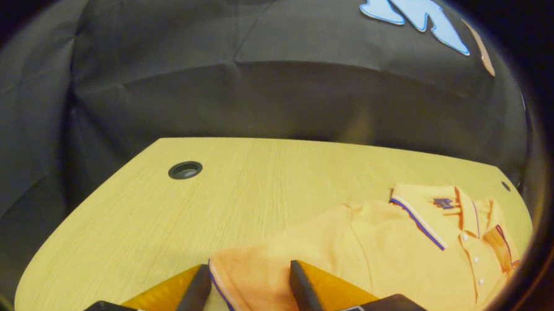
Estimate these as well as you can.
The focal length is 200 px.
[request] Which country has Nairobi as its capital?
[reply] Nairobi is the capital of Kenya.
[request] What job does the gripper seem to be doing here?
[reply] Handling or folding a garment
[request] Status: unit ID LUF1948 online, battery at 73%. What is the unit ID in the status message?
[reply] LUF1948
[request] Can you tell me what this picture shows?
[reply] It shows a gripper over a wooden table with a collared shirt lying on it, and dark fabric hanging behind.
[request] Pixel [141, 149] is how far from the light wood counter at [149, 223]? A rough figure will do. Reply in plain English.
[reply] They're about 40 cm apart.
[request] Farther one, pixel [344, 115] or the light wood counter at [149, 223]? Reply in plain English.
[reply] That would be pixel [344, 115].
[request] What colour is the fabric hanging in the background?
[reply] The fabric in the background is black or dark grey.
